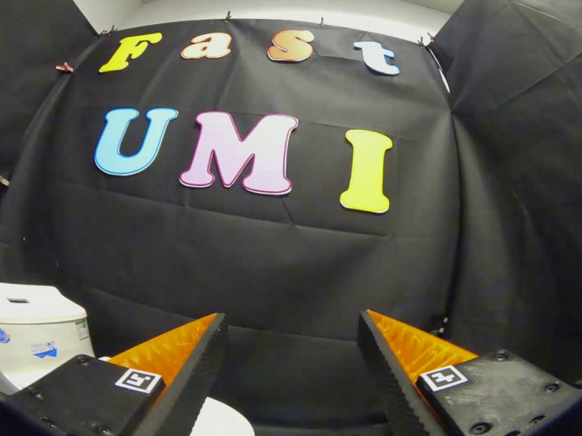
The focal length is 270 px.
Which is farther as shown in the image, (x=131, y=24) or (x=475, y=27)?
(x=131, y=24)

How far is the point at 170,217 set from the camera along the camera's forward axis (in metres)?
0.82

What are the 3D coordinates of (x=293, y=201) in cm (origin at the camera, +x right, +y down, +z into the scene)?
(0.8, -5.9, 84.4)

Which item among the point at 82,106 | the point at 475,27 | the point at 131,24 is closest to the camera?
the point at 475,27

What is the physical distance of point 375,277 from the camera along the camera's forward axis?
79.8cm

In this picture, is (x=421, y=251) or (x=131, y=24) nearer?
(x=421, y=251)

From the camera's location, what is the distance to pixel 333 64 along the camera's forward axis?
1043 mm

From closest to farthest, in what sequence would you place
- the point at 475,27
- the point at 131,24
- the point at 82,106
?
the point at 475,27
the point at 82,106
the point at 131,24

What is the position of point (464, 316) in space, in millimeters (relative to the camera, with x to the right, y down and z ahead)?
(644, 437, 802)

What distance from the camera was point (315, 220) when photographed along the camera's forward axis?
32.78 inches

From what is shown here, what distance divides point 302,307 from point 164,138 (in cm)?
82.1

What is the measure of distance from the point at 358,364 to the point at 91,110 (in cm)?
159.4

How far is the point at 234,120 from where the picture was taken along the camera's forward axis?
2.993 feet

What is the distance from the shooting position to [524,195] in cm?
69.7

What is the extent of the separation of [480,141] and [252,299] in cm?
112.0

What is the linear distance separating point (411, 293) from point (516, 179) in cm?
61.7

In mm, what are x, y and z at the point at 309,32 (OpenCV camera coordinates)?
(90, -1102, 1095)

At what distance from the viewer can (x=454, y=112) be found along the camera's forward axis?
1038mm

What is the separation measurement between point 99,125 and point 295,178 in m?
0.91

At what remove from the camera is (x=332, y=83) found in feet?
3.31

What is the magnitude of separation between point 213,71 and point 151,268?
3.069 feet

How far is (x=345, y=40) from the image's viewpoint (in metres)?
1.11
